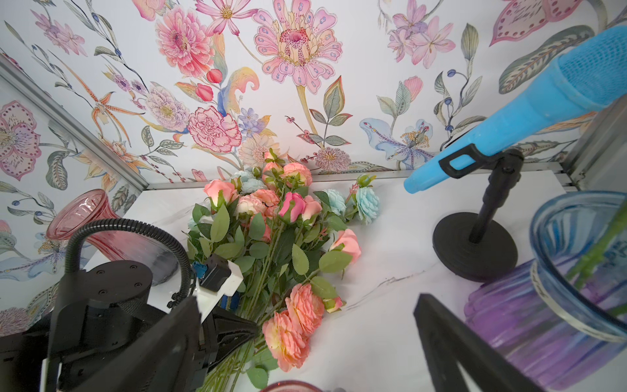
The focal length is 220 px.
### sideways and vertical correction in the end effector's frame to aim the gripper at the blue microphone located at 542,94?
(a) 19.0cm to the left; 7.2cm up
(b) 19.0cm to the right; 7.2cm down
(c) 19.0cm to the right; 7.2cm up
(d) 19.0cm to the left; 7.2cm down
c

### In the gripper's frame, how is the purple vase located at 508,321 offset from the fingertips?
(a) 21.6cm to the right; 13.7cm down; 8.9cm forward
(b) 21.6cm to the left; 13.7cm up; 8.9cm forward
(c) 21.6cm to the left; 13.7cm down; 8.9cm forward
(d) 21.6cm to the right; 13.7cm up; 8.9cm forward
a

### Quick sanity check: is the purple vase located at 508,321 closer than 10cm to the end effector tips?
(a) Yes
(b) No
b

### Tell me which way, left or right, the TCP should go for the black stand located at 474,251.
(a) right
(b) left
a

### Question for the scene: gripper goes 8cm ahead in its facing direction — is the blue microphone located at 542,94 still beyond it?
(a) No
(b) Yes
b

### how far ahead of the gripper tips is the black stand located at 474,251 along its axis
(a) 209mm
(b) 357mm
a

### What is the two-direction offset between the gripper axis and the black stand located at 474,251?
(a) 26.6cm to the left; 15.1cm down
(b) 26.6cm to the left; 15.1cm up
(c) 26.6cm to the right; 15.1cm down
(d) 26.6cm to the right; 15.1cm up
c

